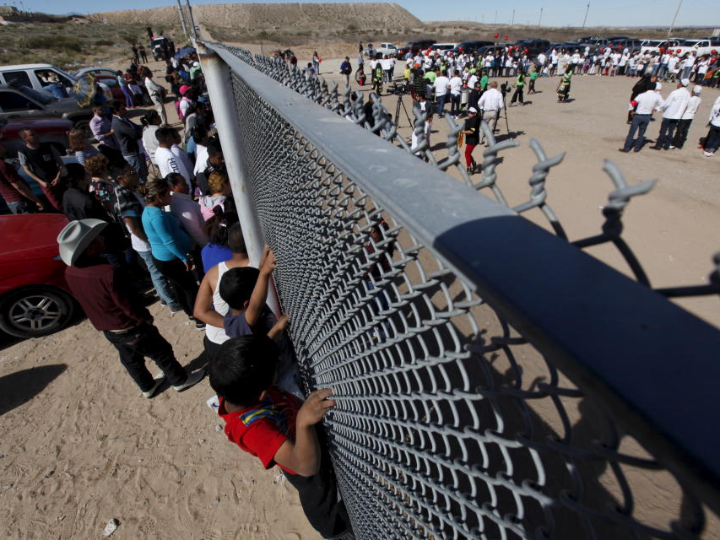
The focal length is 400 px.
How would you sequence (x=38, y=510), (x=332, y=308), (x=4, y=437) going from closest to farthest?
(x=332, y=308) → (x=38, y=510) → (x=4, y=437)

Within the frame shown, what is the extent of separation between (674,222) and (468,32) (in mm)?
79684

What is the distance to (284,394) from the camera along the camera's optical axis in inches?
97.6

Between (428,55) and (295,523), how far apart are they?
25.2 metres

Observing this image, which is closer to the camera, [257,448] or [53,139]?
[257,448]

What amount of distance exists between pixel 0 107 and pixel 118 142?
7.89 meters

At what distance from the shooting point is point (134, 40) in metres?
41.3

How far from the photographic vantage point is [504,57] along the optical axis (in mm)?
25402

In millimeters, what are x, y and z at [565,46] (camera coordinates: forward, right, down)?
(29399, 15530, -16818)

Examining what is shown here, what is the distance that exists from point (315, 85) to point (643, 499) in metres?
3.81

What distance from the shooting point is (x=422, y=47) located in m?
33.0

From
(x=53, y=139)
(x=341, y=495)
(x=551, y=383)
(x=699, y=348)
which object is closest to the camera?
(x=699, y=348)

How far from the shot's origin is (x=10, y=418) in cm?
393

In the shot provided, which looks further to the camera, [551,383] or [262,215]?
[262,215]

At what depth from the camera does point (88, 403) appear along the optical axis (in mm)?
4041

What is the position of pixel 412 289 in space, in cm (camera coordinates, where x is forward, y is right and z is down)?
(107, 14, 5)

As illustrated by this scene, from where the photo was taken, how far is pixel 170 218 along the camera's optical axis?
4.10 metres

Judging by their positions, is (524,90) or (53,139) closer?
(53,139)

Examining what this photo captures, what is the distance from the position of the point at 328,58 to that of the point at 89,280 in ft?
141

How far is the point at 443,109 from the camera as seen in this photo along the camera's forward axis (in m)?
16.3

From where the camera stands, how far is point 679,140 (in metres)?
10.9

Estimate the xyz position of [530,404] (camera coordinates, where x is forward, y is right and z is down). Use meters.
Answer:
(3.96, 1.73, 1.36)

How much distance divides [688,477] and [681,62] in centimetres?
3156
